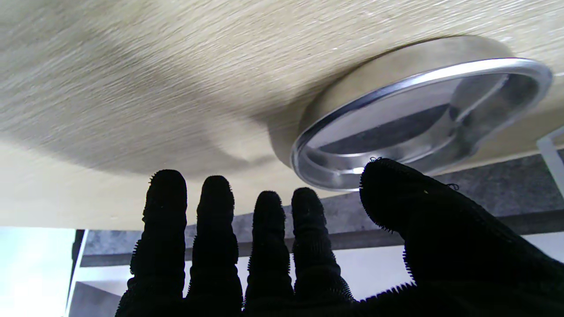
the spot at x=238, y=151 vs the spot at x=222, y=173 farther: The spot at x=222, y=173.
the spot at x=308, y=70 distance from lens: 0.105 m.
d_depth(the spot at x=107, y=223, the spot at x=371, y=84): 0.257 m.
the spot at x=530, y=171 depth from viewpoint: 0.293 m.
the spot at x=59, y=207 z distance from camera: 0.253 m.
